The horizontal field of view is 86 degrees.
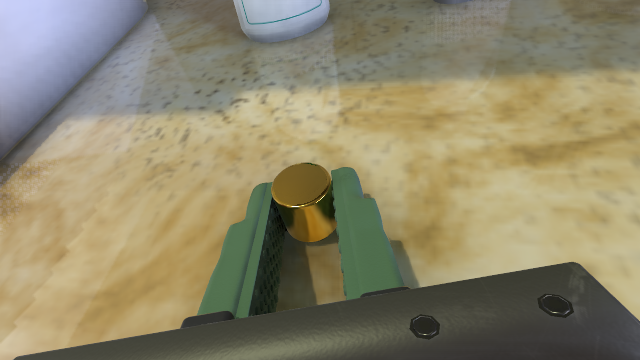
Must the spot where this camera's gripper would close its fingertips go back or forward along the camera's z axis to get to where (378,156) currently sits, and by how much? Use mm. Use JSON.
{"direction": "forward", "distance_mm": 20}

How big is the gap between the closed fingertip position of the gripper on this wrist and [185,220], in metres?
0.064

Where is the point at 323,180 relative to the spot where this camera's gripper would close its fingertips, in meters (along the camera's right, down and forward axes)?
(0.007, -0.006, -0.020)

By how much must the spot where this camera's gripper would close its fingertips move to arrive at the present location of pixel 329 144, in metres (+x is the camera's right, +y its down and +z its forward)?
(0.010, -0.026, 0.032)

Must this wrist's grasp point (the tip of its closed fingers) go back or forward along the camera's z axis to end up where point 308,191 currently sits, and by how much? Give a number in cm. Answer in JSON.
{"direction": "back", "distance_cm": 2.2}

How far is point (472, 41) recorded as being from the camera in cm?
22.3

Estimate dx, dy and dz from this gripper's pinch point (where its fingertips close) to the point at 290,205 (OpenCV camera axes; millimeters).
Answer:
(-6, 3, -25)

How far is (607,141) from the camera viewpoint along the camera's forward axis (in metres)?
0.154

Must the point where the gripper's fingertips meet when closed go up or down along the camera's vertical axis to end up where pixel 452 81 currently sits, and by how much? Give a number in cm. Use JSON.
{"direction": "up", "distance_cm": 6.4}

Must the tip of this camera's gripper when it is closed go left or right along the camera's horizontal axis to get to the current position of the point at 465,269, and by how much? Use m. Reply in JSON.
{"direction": "right", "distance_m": 0.060}

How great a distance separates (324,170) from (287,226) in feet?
0.092

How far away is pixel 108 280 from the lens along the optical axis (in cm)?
15.4

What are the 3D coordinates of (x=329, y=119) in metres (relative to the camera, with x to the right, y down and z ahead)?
(0.005, -0.035, 0.198)

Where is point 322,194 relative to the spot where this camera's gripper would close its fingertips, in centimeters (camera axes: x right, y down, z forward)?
(0.6, -0.1, -2.4)

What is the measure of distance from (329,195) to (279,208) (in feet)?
0.065

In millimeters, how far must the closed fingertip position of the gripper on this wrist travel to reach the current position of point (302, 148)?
42

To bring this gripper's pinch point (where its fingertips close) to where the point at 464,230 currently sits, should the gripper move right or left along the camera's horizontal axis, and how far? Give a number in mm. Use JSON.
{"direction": "right", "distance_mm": 64}

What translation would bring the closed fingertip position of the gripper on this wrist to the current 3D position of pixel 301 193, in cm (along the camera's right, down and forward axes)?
(-0.2, -0.1, -2.2)

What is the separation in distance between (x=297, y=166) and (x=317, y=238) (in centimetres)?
3.1

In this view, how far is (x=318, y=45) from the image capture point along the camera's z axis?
0.255 metres
